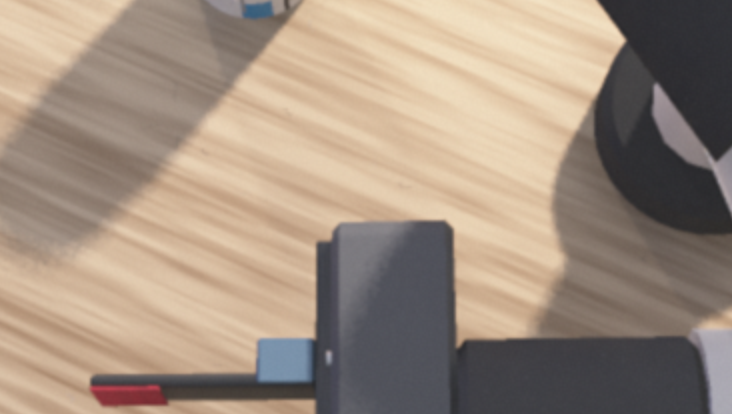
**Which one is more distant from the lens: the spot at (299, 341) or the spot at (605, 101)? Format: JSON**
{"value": "spot at (605, 101)"}

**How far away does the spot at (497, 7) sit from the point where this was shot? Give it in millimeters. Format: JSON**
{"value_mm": 737}

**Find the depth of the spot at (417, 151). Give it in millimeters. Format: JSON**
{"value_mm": 720}

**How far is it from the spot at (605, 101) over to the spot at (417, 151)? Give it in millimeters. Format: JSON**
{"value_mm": 89}

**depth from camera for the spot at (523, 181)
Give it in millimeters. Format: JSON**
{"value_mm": 716}

